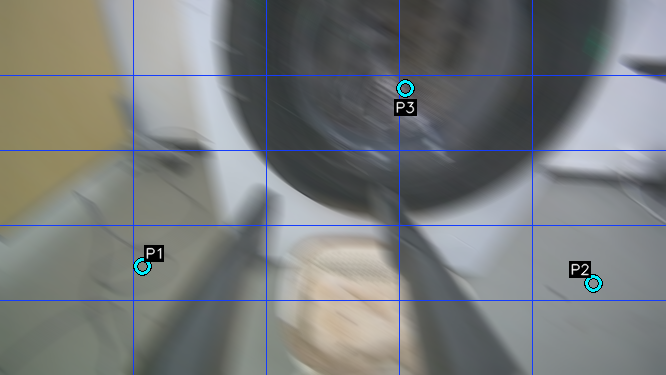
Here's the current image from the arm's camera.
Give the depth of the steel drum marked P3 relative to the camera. ~43.9 cm
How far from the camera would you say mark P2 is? ~66.0 cm
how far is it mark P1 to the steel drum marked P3 ~71.6 cm
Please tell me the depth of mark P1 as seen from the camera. ~60.9 cm
